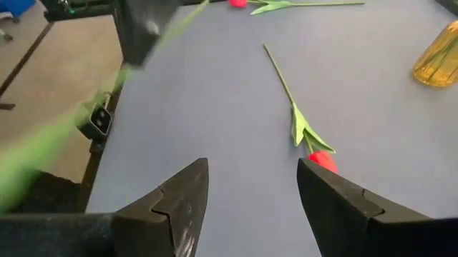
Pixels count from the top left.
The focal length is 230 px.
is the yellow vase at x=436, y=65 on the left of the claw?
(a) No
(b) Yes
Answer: (a) No
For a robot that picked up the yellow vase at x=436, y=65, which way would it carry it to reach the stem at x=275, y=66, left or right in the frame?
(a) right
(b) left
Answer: (b) left
